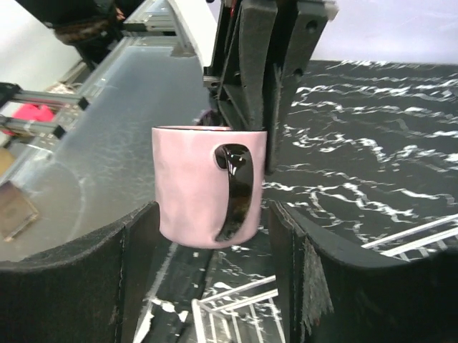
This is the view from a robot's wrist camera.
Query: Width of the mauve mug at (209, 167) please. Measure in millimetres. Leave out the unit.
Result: 77
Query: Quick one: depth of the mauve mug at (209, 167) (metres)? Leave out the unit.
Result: 0.183
